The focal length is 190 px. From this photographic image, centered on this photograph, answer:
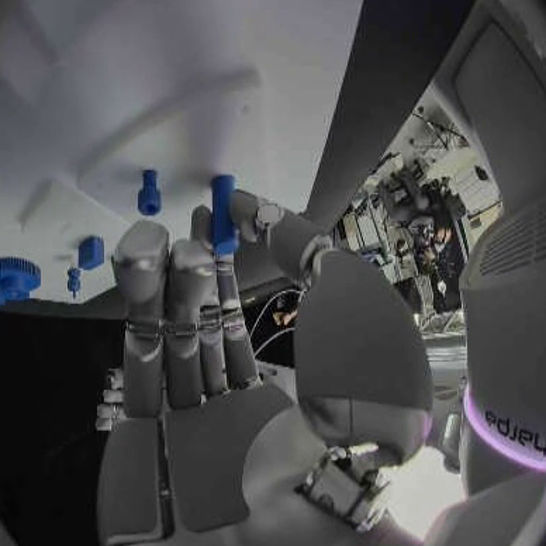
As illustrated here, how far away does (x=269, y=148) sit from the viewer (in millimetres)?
118

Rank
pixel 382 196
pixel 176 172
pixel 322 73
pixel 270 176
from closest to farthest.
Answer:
1. pixel 322 73
2. pixel 176 172
3. pixel 270 176
4. pixel 382 196

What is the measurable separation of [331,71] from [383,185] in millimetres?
2524

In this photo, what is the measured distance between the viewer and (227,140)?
98 millimetres

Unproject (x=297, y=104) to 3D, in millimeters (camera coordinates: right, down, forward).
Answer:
(16, -79, 94)

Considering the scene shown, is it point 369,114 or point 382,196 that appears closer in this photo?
point 369,114

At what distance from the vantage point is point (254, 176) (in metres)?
0.139

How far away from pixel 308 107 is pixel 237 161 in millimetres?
54

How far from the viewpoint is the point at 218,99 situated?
0.243 ft

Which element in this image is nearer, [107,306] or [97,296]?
[97,296]

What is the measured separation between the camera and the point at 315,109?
100 mm

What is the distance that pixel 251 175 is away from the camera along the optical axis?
136 millimetres

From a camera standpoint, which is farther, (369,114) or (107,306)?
(107,306)

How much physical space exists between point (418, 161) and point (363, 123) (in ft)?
9.052

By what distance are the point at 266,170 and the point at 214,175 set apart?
0.041 m

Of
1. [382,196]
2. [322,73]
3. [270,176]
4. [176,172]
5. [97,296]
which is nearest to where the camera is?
[322,73]

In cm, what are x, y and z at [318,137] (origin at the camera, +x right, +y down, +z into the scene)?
(3.4, -8.0, 12.2)

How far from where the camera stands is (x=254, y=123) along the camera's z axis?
95 mm

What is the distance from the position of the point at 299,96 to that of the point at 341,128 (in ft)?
0.169

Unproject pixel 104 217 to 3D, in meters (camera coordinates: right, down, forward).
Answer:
(-0.123, -0.033, 0.101)

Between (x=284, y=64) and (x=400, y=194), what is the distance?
8.633ft

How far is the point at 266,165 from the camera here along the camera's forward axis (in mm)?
133

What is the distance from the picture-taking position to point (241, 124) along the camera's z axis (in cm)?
9.3
